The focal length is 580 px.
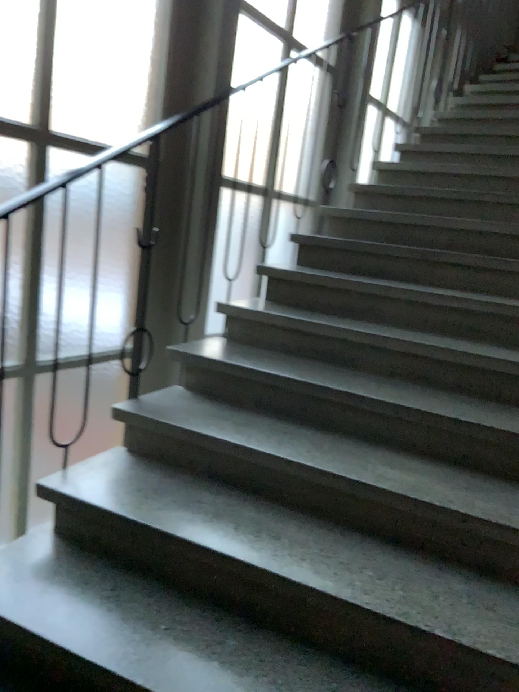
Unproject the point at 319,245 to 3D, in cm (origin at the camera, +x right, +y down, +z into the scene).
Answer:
(32, -48, 305)

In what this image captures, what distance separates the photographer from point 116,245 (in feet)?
6.44

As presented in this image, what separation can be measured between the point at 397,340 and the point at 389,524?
0.77m

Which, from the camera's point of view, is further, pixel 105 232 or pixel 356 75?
pixel 356 75

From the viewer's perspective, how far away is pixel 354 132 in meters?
3.89

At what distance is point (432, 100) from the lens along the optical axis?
4.41 meters

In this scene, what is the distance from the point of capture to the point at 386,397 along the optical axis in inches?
75.0

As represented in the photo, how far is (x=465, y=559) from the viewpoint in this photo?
1.52 meters

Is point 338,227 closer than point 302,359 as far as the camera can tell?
No

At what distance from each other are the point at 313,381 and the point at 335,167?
78.6 inches

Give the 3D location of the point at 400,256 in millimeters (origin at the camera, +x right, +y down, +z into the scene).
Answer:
(689, -397, 2830)

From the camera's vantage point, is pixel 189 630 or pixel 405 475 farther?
pixel 405 475

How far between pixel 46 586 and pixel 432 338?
1544 millimetres

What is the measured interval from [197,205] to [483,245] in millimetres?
1345

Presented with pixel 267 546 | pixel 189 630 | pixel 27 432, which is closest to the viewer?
pixel 189 630

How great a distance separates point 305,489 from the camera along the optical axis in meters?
1.69

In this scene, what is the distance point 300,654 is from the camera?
1.35 metres

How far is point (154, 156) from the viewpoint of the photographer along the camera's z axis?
8.69 ft

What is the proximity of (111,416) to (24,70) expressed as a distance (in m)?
1.23

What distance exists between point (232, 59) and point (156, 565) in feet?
6.96

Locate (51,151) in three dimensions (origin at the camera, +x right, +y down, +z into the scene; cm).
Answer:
(-73, -66, 206)

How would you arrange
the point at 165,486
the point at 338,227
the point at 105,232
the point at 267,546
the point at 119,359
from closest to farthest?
the point at 267,546
the point at 165,486
the point at 105,232
the point at 119,359
the point at 338,227

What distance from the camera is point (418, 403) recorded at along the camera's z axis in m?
1.88
